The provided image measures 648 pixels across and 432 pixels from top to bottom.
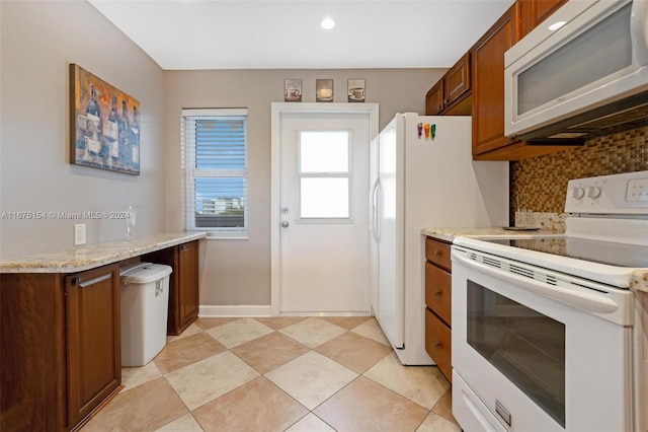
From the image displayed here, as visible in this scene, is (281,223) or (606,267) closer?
(606,267)

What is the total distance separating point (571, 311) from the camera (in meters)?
0.70

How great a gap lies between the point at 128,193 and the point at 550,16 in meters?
2.72

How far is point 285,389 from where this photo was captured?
155 cm

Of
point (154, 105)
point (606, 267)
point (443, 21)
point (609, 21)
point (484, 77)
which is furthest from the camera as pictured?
point (154, 105)

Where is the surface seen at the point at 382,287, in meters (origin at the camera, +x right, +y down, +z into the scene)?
(0.46, 0.56, 2.13)

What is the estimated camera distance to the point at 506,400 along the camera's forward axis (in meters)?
0.91

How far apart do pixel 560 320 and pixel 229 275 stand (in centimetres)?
245

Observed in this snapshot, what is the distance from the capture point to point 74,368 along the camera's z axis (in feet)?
4.00

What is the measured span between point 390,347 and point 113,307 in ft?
5.92

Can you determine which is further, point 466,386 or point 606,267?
point 466,386

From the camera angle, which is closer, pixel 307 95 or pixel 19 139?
pixel 19 139

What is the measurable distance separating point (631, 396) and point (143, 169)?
2.87 meters

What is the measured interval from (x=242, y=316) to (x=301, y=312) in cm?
56

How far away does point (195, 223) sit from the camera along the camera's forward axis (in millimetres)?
2674

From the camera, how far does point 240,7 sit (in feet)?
5.94

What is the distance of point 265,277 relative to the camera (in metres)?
2.61

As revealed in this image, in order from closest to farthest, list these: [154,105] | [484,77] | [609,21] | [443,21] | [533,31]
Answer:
[609,21] < [533,31] < [484,77] < [443,21] < [154,105]

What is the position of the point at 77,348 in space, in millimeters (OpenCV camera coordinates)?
(-1130, 606, 1237)

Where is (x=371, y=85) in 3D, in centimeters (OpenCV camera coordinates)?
(45, -123, 256)

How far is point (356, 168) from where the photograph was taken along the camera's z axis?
2.62 m

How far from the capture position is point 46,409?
3.87ft

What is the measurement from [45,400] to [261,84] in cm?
256
